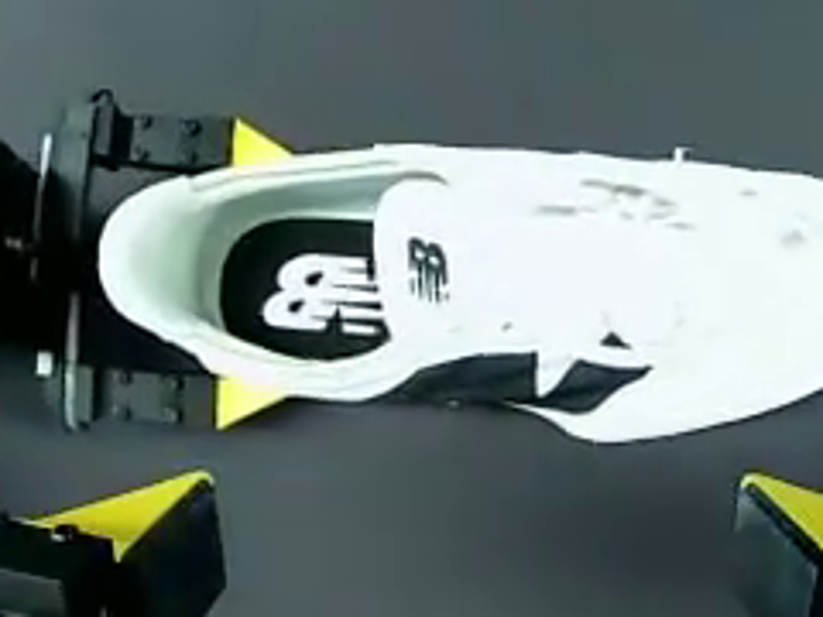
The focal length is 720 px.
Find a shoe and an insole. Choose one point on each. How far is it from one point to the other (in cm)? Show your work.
Shoe: pixel (622, 299), depth ≈ 22.2 cm
Insole: pixel (303, 299), depth ≈ 27.0 cm
Difference in the image plane ≈ 11.2 cm
Depth difference = 27.0 − 22.2 = 4.8 cm
Straight-line distance = √(difference in the image plane² + depth difference²) = √(11.2² + 4.8²) = 12.2 cm
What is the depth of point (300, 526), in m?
0.30
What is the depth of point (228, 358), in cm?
22.9
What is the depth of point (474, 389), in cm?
23.2
